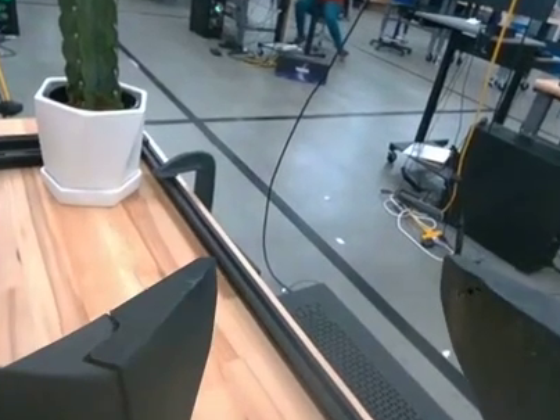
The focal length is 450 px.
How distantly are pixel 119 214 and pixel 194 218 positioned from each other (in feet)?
0.328

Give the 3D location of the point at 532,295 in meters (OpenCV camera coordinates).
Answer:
(0.047, 0.016, 0.082)

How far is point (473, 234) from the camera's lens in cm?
234.3

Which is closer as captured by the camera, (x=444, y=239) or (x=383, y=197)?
(x=444, y=239)

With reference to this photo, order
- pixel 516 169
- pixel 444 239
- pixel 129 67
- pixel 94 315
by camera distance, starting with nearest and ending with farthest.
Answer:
pixel 94 315 < pixel 516 169 < pixel 444 239 < pixel 129 67

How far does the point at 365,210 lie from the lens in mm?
2501

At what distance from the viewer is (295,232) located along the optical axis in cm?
219.8

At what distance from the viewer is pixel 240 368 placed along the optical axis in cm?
43.5

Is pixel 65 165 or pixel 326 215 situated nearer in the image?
pixel 65 165

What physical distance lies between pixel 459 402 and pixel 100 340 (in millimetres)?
1681

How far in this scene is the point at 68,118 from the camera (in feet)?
1.744

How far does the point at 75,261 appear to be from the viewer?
0.517m

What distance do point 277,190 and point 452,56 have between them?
1.401 metres

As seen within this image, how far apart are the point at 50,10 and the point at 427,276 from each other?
512.7 cm

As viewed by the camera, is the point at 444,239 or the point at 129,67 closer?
the point at 444,239

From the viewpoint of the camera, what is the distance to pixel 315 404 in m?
0.415

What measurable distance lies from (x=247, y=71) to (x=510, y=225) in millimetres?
3073

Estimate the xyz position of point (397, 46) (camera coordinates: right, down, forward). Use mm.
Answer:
(1694, -2360, 6352)

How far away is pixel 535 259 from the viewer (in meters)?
2.123

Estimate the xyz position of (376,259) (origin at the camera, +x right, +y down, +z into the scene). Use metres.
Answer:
(0.456, 0.235, 2.115)

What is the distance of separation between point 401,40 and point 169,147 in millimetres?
4868

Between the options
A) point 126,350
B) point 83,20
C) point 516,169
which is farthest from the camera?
point 516,169

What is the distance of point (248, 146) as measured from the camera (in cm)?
296.2
